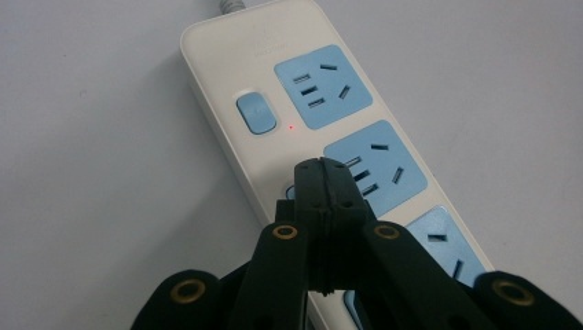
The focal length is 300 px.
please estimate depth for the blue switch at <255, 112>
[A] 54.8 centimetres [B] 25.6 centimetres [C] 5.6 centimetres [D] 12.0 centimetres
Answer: [D] 12.0 centimetres
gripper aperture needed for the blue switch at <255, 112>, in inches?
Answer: 0.5 inches
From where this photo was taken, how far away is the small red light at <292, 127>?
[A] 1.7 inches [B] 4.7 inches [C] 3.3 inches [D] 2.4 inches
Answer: [B] 4.7 inches
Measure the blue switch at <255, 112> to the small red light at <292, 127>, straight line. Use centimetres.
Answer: 1.6 centimetres
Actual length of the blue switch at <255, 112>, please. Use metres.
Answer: 0.018 metres
